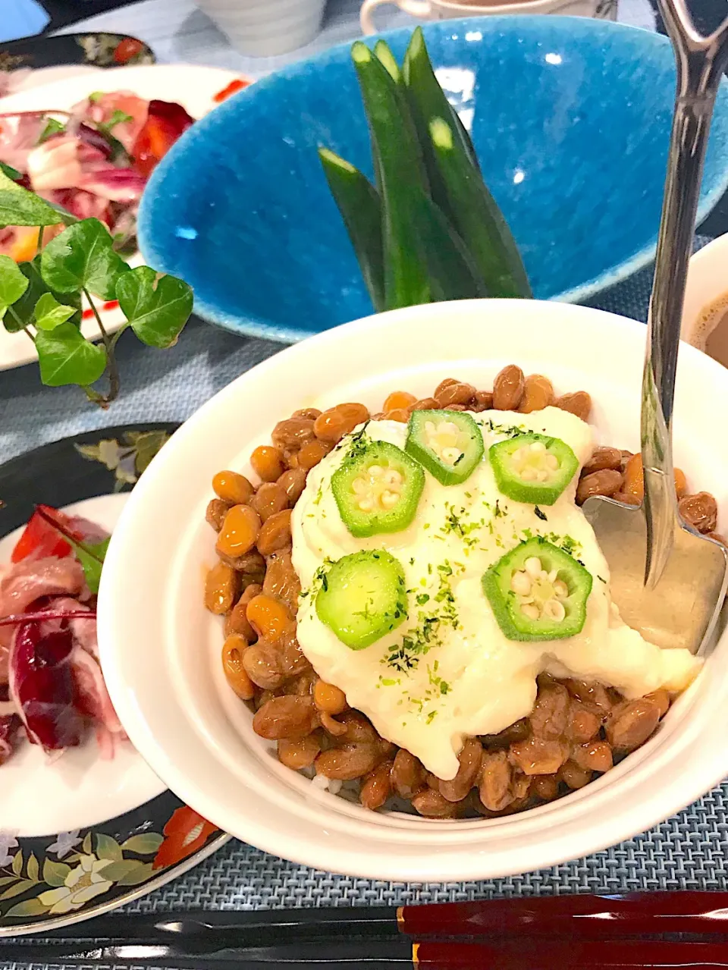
Q1. Can you tell how far the sliced tomato at <159, 135> is from the camera? Answer in a sentence.
A1. From the lens, the sliced tomato at <159, 135> is about 52.1 centimeters away.

Q2. Which is nearer to the camera, would you say: point <626, 182> or point <54, 689>? Answer in a sentence.
A2. Checking point <626, 182> against point <54, 689>, the one with less depth is point <54, 689>.

Q3. What's the as-the-crow-flies distance from the green herb leaf at <83, 261> to the sliced tomato at <159, 135>? Answer in a sentence.
A3. The distance of the green herb leaf at <83, 261> from the sliced tomato at <159, 135> is about 16.7 centimeters.

Q4. Give the depth of point <127, 100> relative to the camera. Answer in a sentence.
A4. Point <127, 100> is at a depth of 54.4 centimeters.

Q5. Let me check the distance from point <626, 182> to point <54, 689>. Answer in a sentence.
A5. A string stretched from point <626, 182> to point <54, 689> would measure 28.2 centimeters.

Q6. Depth to the green herb leaf at <83, 261>, please. Answer in a sentence.
A6. The distance from the camera to the green herb leaf at <83, 261> is 37.8 centimeters.

Q7. What's the range from the camera to point <632, 605>? Answer in a sentence.
A7. From the viewpoint of this photo, point <632, 605> is 31.9 centimeters away.

